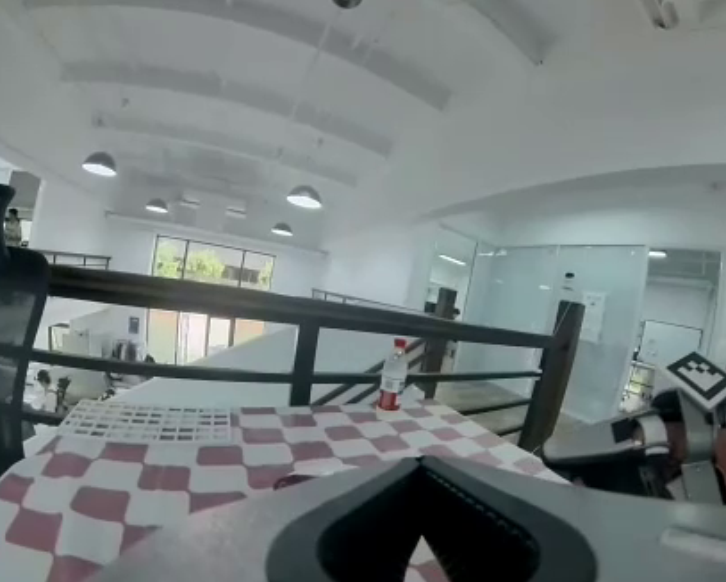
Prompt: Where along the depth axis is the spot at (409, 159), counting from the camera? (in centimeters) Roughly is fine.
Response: Close to 407 centimeters.

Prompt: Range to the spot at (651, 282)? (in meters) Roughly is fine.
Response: About 3.92 meters from the camera.

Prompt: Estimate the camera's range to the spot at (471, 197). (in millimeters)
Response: Around 2705 millimeters.

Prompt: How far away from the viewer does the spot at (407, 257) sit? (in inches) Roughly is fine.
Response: The camera is 155 inches from the spot at (407, 257).

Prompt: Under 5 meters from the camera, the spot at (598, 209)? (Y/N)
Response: Y

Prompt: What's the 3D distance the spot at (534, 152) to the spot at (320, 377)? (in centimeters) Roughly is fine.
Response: approx 256 centimeters

